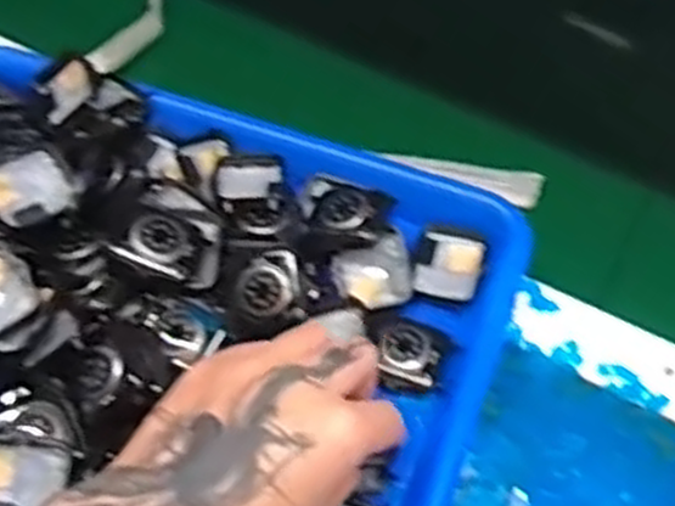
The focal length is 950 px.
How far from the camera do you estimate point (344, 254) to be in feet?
1.593

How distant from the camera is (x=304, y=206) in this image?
502 millimetres

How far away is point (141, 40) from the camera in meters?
0.577

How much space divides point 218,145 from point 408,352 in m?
0.152

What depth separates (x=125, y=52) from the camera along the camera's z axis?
573 millimetres

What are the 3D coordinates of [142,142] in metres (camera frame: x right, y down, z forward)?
(-0.100, -0.057, 0.507)

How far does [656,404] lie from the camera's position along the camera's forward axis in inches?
17.85

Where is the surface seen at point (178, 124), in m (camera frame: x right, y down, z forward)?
(-0.083, -0.067, 0.515)

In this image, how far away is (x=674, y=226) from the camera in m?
0.526

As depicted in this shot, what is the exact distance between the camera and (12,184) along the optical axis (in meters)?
0.473

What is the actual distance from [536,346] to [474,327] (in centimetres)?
3.6

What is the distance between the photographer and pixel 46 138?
1.664 feet

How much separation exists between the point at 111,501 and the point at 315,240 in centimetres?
18.5

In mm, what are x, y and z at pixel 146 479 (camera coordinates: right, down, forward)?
(-67, 81, 340)

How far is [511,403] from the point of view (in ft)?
1.492
